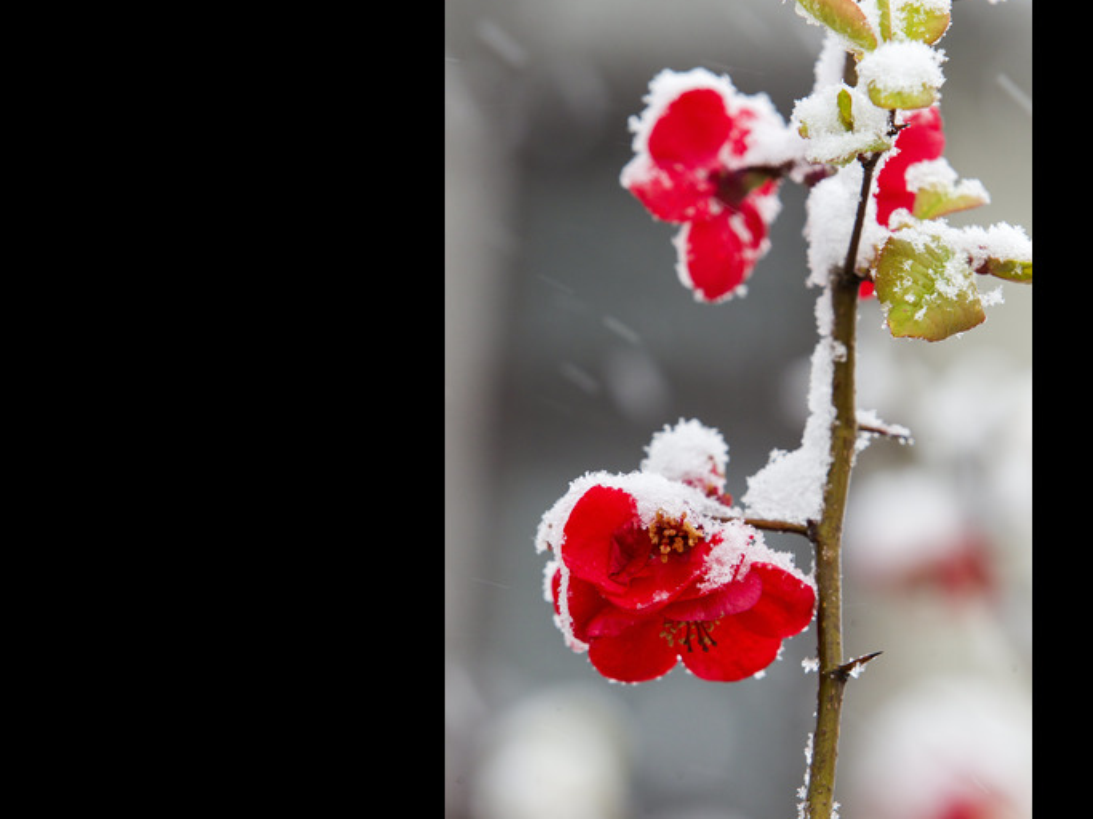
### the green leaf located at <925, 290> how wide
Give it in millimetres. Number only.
16

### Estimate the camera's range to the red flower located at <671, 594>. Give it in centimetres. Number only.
19.7

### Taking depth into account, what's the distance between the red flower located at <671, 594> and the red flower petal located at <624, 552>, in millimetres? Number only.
11

